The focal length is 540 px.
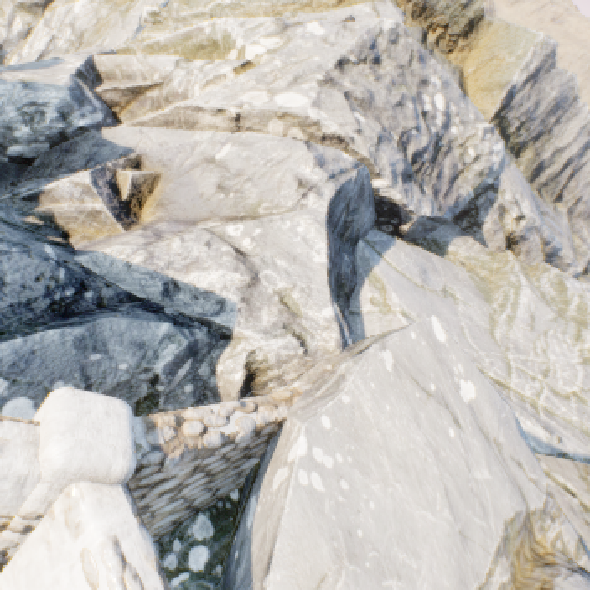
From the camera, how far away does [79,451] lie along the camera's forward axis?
385 cm

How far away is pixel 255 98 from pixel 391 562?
31.2 ft

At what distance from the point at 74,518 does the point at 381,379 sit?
374 cm

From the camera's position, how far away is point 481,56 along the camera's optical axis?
2179cm

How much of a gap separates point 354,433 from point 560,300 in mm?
11643

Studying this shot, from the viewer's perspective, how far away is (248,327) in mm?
7530

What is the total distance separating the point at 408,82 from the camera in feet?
47.3

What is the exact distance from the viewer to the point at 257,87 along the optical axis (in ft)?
39.1

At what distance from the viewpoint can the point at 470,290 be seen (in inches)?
556

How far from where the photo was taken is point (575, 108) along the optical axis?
23.0m

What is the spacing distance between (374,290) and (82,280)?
234 inches

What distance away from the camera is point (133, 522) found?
398 centimetres

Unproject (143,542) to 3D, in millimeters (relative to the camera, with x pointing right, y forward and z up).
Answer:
(-1111, 3919, -1781)

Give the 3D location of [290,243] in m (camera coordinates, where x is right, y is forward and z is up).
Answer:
(-0.09, 8.68, 0.85)

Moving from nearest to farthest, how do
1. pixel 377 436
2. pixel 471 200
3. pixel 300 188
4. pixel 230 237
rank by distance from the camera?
pixel 377 436, pixel 230 237, pixel 300 188, pixel 471 200

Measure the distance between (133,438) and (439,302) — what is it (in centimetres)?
916

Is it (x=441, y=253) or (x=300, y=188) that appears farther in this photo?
(x=441, y=253)

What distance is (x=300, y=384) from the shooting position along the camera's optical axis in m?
7.35

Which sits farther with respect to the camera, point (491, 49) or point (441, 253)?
point (491, 49)

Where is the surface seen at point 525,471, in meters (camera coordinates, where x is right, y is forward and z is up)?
(2.82, 7.11, -2.17)

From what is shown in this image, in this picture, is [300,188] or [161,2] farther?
[161,2]

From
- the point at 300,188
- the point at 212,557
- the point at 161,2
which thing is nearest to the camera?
the point at 212,557

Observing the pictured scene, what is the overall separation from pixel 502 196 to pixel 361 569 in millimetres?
16047
